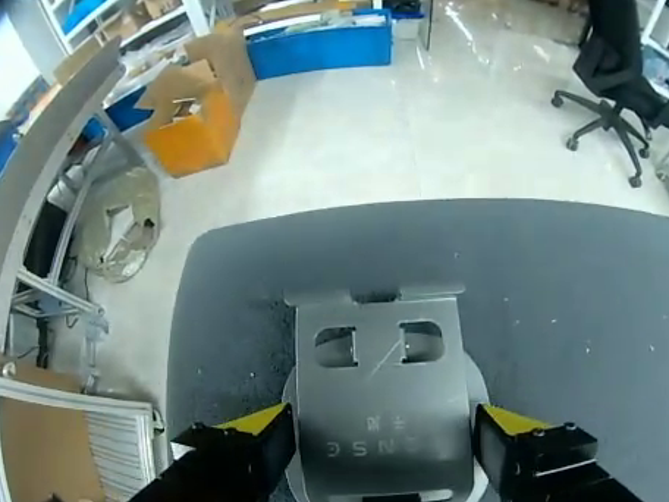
Question: Is the point at (498,222) located more distant from the camera compared to the point at (389,445)? Answer yes or no.
Answer: yes

Question: Is the metal phone stand at (377,380) located more distant from the camera compared to the point at (269,379)? Answer yes or no.
Answer: no

Question: Is the point at (167,289) located more distant from the camera compared to the point at (304,125)? Answer yes or no.
Answer: no

